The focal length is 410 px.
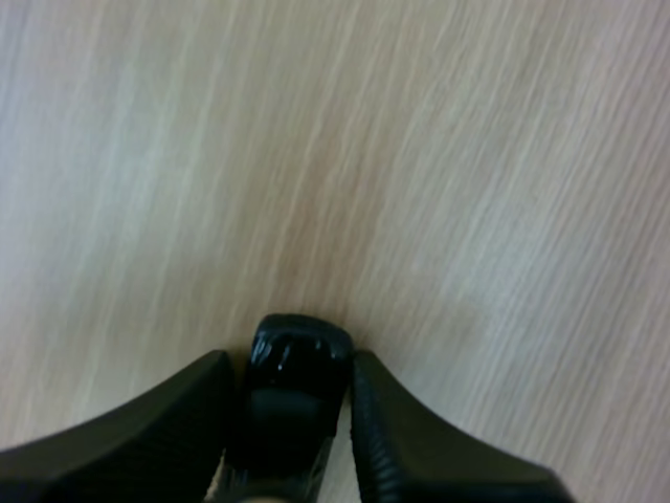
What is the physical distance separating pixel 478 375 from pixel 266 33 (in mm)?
116

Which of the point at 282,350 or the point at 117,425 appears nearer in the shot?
the point at 117,425

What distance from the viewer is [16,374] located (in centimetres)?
12.2

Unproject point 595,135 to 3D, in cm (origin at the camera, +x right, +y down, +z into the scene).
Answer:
(7.2, -3.3, 11.2)

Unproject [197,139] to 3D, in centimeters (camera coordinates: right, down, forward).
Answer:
(-3.9, -3.2, 11.2)

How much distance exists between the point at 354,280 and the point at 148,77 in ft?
0.26

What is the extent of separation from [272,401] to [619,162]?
0.12 metres

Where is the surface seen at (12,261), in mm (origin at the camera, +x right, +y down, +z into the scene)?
(-95, 2, 117)

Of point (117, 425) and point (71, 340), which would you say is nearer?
point (117, 425)

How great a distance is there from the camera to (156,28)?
0.354ft

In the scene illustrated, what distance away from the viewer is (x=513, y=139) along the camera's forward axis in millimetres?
112

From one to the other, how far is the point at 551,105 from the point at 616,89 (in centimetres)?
1.8

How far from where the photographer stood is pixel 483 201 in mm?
115

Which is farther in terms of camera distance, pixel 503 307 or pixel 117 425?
pixel 503 307

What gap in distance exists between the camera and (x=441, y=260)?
0.386 feet

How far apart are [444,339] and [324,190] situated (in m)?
0.06

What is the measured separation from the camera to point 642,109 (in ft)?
0.36

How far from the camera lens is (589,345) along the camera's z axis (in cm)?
12.2

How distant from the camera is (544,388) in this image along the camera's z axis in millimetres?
124

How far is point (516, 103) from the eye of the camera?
111mm

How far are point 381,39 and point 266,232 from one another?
0.200 ft
